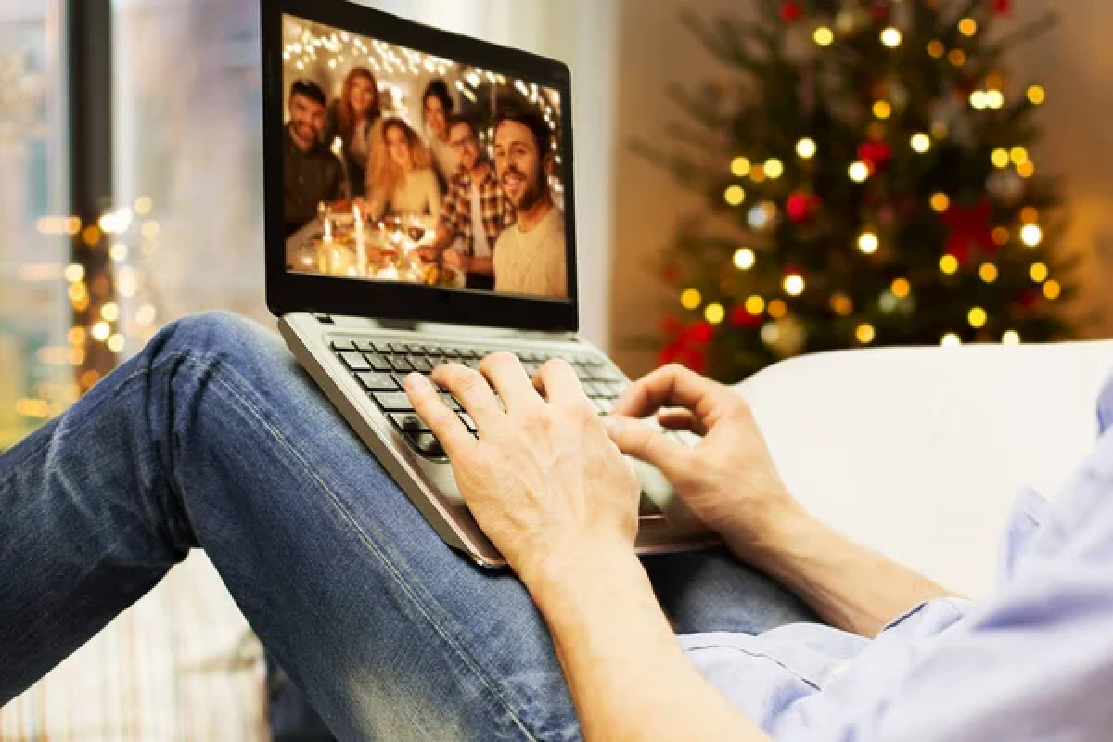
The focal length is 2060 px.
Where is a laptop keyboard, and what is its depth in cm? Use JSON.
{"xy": [425, 357], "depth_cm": 171.1}
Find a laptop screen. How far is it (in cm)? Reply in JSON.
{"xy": [418, 169], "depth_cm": 183.9}
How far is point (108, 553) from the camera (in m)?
1.637
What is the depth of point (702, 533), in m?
1.763
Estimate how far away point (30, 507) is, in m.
1.636
